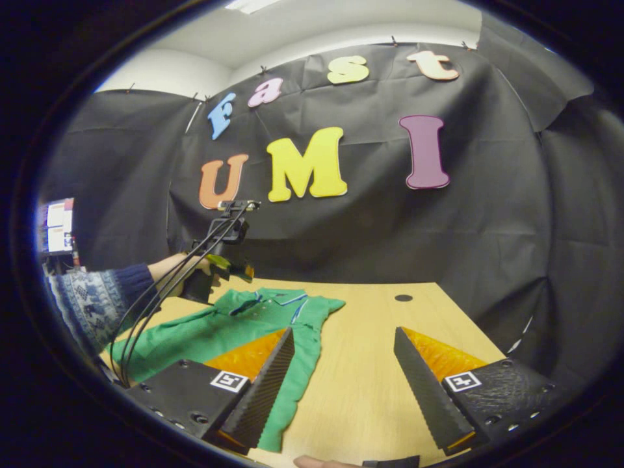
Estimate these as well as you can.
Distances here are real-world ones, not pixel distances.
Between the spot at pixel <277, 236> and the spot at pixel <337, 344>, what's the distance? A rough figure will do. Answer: Approximately 57 cm
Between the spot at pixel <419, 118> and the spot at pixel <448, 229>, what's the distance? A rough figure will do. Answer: Approximately 46 cm
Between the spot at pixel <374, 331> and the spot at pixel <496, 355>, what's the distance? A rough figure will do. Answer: Approximately 27 cm
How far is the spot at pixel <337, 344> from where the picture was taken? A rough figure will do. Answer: Approximately 35 cm
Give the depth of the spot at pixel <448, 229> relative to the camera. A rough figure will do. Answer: Approximately 58 cm
